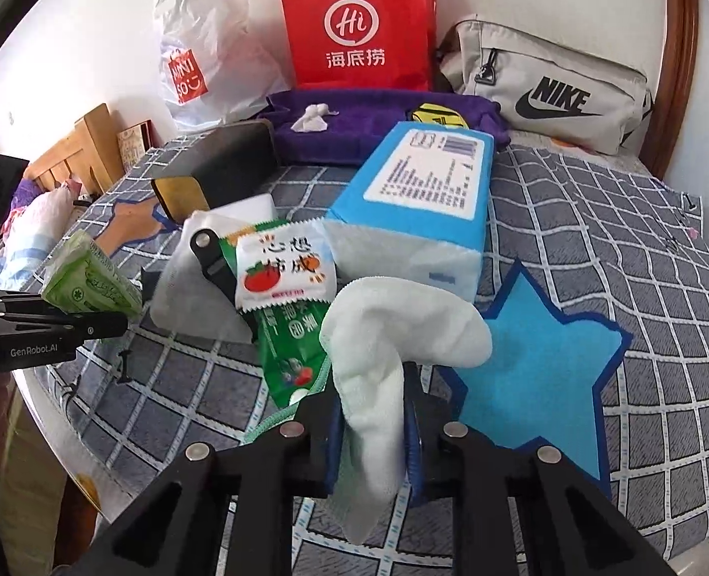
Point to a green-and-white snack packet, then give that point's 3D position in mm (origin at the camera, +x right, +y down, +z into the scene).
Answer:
[289, 346], at (-37, 33, 171)

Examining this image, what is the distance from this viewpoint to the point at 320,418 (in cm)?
8.3

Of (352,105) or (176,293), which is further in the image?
(352,105)

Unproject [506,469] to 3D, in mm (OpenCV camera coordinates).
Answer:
(36, 44, 58)

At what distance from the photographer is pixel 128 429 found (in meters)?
0.147

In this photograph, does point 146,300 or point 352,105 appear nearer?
point 146,300

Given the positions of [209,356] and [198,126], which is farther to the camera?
[198,126]

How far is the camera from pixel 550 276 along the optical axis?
0.193 metres

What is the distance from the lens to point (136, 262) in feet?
0.830

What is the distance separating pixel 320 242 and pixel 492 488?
0.174 metres

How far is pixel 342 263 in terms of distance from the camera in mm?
192

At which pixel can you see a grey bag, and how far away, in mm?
(553, 86), 306 mm

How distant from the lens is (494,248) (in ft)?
0.709

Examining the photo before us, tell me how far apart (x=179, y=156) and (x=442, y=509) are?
358 mm

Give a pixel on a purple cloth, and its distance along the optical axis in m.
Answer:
[367, 122], 0.387 m

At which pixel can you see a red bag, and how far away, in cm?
(362, 26), 34.3 cm

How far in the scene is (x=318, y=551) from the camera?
103 mm

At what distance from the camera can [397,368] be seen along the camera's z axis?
3.89 inches

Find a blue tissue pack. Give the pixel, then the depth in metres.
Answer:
(417,212), 0.161 metres

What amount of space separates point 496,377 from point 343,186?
21.9cm

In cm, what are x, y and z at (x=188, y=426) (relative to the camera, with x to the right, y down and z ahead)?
(-10.0, 8.1, 15.1)

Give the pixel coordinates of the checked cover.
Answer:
[668, 302]

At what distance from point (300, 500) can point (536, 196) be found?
0.307m
